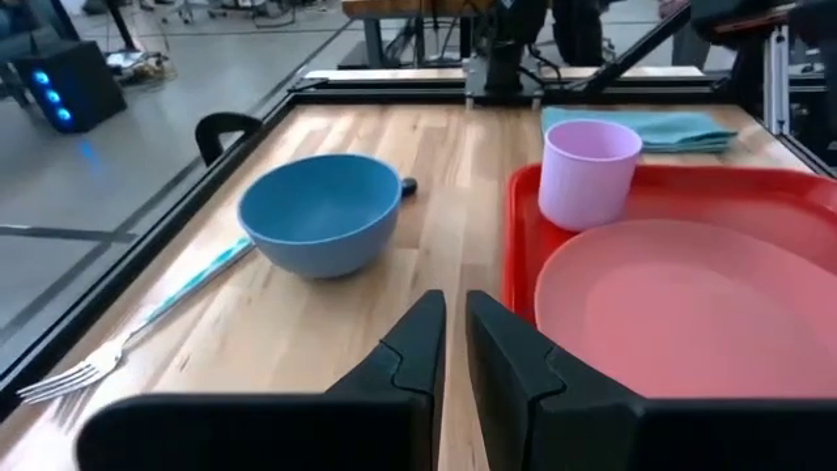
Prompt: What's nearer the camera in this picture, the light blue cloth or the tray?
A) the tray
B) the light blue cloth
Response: A)

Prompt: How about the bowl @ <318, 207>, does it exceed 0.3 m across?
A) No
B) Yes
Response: A)

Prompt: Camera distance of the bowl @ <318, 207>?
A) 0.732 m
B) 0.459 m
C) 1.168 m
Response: B)

